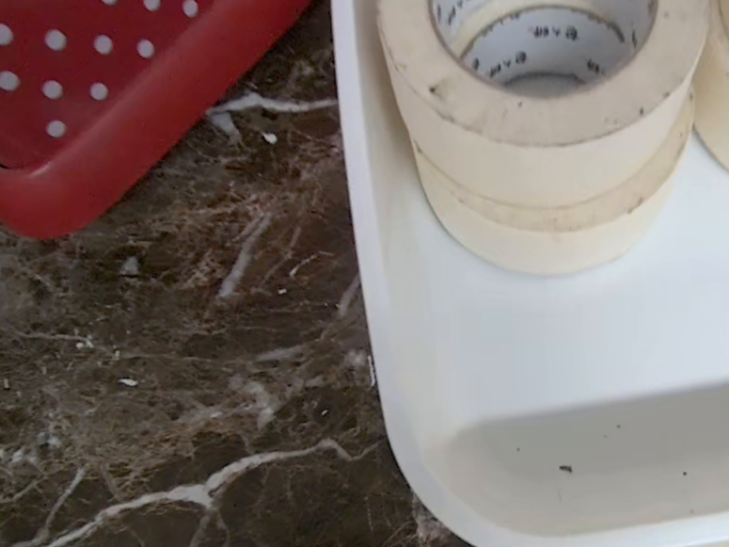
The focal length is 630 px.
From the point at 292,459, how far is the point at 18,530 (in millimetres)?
112

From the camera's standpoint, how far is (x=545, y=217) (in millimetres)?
233

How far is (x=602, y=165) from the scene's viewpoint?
0.21 metres

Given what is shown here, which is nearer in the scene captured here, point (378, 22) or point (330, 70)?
point (378, 22)

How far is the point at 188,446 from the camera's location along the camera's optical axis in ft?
0.91

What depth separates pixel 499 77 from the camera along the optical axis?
0.30 meters

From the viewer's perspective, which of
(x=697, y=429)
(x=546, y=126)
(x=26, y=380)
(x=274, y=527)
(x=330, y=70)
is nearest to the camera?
(x=546, y=126)

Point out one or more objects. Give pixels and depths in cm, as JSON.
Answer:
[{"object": "box", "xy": [634, 426], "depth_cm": 23.5}]

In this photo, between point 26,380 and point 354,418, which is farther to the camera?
point 26,380

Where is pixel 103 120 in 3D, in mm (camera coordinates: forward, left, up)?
(286, 97, 53)

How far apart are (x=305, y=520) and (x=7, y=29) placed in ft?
0.61

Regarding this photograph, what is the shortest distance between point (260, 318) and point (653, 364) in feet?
0.56

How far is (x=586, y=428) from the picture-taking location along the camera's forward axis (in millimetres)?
239

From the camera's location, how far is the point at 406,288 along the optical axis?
9.06 inches

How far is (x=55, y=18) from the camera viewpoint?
256mm

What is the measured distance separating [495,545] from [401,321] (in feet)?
0.24

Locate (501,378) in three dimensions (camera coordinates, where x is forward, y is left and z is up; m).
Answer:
(0.255, -0.058, -0.041)

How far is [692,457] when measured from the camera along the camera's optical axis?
224 millimetres
